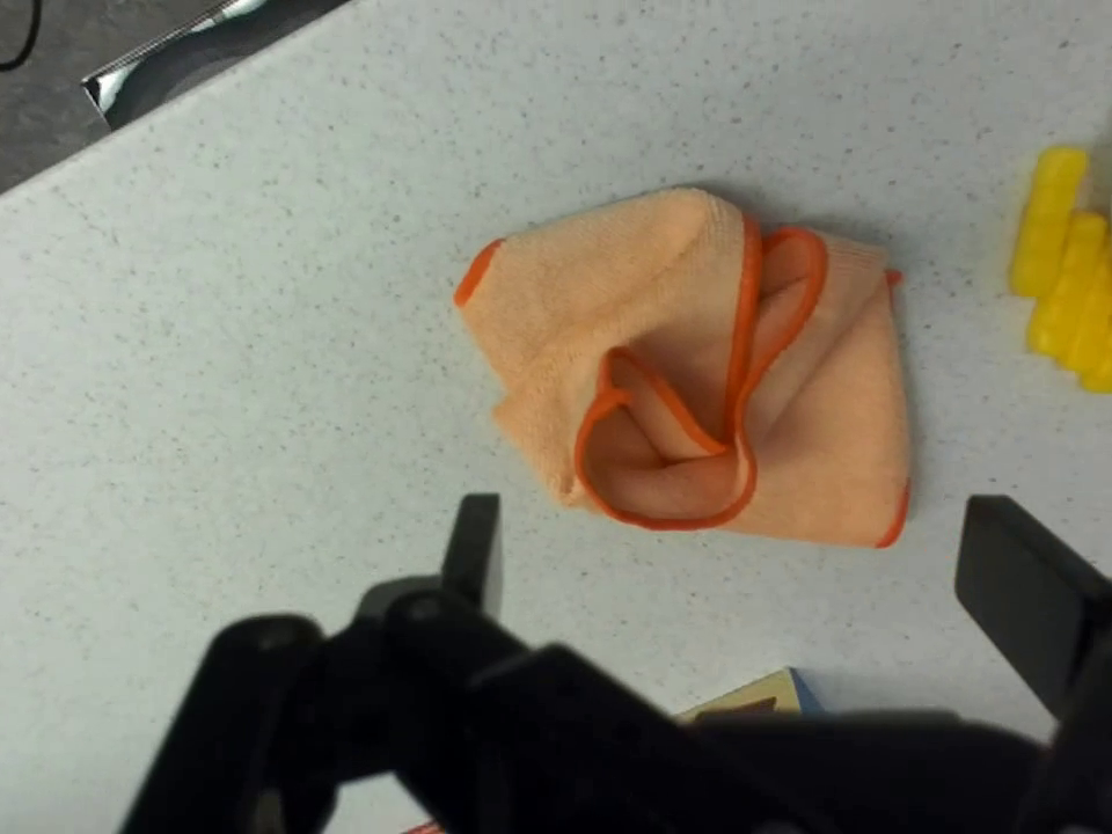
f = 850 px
Determine the physical width of the orange towel. [m] Roughly is fine.
Answer: 0.16
Estimate how far from the lens the orange towel is. [m] Roughly is fine.
Answer: 0.30
